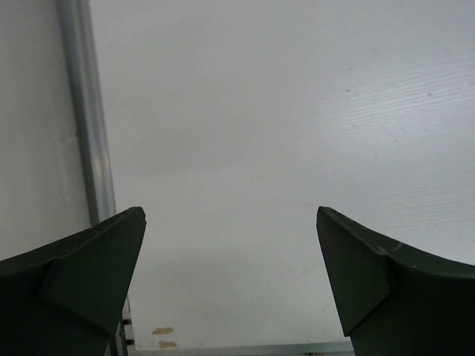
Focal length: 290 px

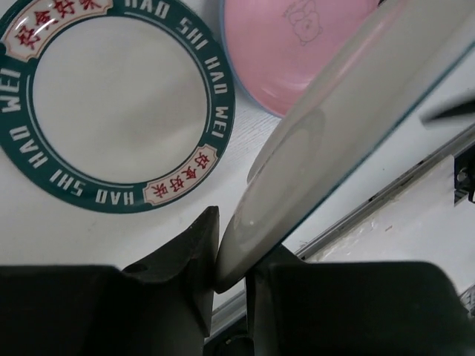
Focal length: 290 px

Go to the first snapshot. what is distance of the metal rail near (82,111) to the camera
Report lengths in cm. 43.8 cm.
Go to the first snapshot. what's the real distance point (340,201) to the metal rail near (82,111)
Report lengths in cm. 39.5 cm.
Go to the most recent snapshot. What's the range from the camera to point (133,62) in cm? 26.0 cm.
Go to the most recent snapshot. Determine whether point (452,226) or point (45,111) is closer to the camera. Point (45,111).
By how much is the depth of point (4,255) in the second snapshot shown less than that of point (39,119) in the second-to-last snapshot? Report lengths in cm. 13.1 cm.
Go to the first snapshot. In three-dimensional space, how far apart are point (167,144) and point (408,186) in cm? 30.1 cm.
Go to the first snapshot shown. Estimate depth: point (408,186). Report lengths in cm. 33.0 cm.
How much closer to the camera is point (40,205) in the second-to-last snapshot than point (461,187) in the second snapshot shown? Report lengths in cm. 18.4 cm.
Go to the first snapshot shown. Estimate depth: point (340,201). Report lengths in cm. 34.5 cm.
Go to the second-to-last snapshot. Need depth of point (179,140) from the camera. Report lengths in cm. 38.7 cm.
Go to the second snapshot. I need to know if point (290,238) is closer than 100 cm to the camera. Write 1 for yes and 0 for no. 1
